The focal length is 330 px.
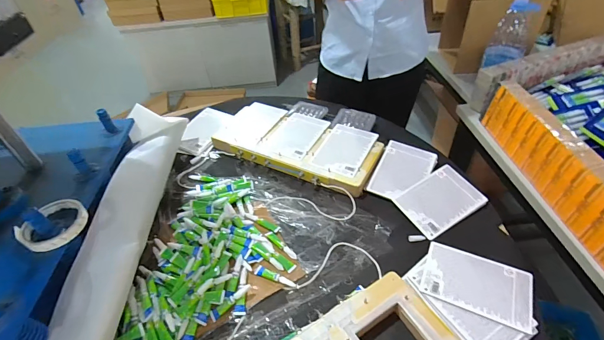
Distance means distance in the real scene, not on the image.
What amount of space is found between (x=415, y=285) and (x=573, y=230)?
33.6 centimetres

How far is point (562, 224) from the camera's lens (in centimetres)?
64.9

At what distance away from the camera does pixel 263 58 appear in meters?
2.47

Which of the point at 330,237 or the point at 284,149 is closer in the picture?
the point at 330,237

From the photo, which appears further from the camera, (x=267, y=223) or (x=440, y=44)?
(x=440, y=44)

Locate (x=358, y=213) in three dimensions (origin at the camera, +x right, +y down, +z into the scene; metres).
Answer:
(0.122, 0.093, 0.708)

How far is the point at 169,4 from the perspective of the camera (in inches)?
86.34

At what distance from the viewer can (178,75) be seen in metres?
2.47

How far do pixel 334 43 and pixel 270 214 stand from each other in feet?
1.94

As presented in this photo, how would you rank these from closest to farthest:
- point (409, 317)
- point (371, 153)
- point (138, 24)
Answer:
point (409, 317)
point (371, 153)
point (138, 24)

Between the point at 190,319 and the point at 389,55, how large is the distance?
0.84 metres

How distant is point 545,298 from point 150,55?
268.0 centimetres

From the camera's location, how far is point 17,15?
383mm

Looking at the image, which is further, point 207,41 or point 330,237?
point 207,41

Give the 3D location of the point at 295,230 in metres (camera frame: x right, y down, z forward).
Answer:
(-0.014, 0.125, 0.683)

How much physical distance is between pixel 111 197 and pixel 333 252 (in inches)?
16.71

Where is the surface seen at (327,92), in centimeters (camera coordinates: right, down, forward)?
(8.4, -25.9, 110.0)

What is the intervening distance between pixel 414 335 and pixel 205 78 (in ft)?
7.84

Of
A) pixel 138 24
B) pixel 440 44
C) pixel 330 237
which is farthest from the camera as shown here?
pixel 138 24

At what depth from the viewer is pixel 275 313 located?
1.853 feet

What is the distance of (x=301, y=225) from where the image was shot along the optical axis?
2.274 feet

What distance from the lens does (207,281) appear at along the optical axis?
0.58 meters

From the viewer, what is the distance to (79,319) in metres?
0.48
